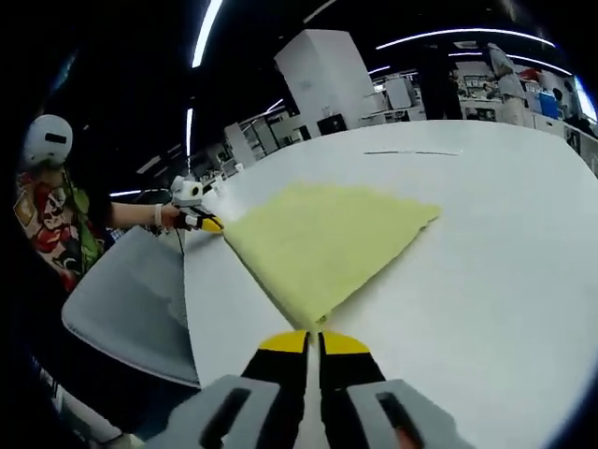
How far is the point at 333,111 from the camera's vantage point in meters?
2.428

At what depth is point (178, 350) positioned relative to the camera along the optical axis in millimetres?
167

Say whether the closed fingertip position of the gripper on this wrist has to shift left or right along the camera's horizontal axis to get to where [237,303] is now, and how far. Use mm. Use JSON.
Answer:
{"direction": "left", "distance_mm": 97}

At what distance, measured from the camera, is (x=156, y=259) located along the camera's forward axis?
1.124ft

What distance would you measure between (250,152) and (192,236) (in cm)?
552.3

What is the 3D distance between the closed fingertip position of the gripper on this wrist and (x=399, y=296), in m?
0.061

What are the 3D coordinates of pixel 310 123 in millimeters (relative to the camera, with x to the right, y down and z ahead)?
(-14, -1923, 2887)

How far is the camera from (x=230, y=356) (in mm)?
148

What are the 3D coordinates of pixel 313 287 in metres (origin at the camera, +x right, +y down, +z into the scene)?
(0.002, 0.044, 0.175)

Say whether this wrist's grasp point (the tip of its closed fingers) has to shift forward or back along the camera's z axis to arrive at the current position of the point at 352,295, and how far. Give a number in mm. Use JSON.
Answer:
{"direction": "forward", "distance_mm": 33}

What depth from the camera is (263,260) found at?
25.3 centimetres

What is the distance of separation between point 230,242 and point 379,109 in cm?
259.6

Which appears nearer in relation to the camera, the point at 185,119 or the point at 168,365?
the point at 168,365

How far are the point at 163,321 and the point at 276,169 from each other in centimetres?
77.4

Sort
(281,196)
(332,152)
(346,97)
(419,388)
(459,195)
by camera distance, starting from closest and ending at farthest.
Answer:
(419,388), (459,195), (281,196), (332,152), (346,97)

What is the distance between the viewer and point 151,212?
38.3 cm

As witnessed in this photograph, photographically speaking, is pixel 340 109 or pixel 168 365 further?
pixel 340 109

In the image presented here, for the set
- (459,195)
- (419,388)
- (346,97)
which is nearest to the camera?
(419,388)

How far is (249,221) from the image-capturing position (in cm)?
40.3

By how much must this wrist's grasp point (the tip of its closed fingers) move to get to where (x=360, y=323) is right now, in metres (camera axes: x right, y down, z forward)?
(0.026, 0.009, 0.009)

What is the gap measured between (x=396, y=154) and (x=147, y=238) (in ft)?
2.169

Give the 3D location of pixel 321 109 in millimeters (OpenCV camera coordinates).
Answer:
(158, -1974, 2540)

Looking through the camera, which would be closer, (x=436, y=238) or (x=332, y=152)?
(x=436, y=238)

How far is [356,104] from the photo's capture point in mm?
2370

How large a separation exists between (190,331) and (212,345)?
0.057 metres

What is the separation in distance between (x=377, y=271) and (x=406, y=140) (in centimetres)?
54.4

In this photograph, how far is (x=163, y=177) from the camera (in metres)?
4.064
